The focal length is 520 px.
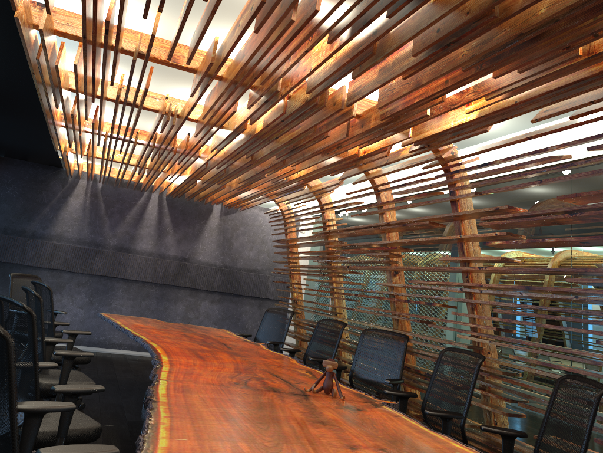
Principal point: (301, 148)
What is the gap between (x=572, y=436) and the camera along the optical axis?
117 inches

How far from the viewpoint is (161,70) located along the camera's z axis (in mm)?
5566

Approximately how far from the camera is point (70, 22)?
3.89m

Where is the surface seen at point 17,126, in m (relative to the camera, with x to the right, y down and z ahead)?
(-3.68, -0.29, 6.69)

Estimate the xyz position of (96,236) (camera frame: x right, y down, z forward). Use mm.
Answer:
(-3752, 1609, 9469)

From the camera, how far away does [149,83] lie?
14.0 feet

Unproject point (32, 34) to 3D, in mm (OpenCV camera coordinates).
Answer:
(-2007, -851, 3847)

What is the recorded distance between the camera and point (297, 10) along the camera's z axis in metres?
3.05

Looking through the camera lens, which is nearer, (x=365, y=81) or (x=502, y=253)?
(x=365, y=81)

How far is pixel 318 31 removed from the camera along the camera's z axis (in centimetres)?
304

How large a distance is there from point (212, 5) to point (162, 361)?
2.79 metres

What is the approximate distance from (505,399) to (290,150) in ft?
9.81

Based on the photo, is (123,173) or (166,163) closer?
(166,163)

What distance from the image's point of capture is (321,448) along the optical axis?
7.70ft

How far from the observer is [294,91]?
174 inches

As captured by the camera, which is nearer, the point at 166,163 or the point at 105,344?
the point at 166,163

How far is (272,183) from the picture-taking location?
7.31 m

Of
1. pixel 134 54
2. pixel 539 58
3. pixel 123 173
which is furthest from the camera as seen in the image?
pixel 123 173

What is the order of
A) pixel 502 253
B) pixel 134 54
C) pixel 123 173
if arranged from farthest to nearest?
pixel 123 173 > pixel 502 253 > pixel 134 54

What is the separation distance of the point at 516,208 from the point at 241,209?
697 cm

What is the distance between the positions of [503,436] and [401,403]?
1052 mm

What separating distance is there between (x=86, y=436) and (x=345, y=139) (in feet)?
10.1

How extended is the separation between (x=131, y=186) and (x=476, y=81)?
25.6ft
